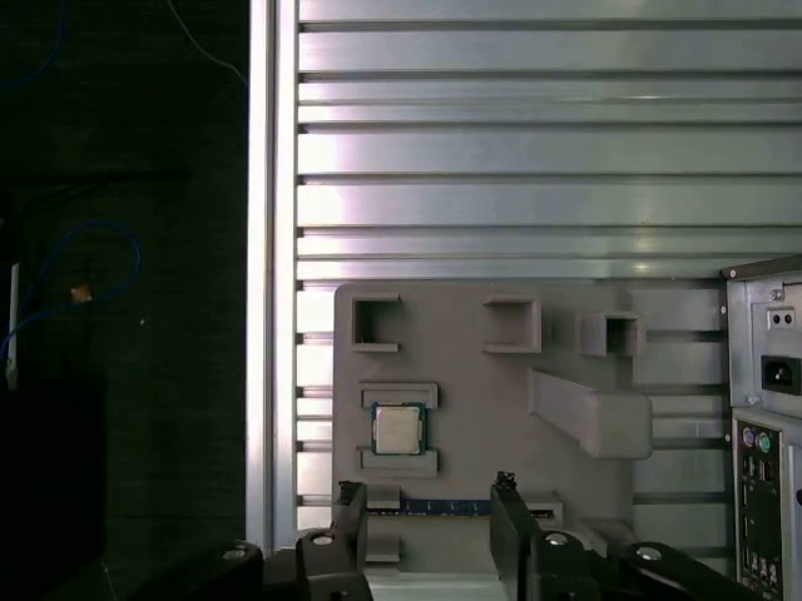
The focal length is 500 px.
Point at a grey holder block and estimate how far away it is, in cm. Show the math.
Location: (608, 422)
Edge pixels: (582, 448), (595, 391)
Apparent size = sqrt((595 - 582)^2 + (448 - 391)^2) = 58 px
Real size: about 2.8 cm
Distance = focal length * real size / apparent size = 500 * 2.8 / 58 = 24.1 cm
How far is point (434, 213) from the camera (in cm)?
37.3
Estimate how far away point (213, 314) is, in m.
1.225
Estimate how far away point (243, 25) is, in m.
1.254
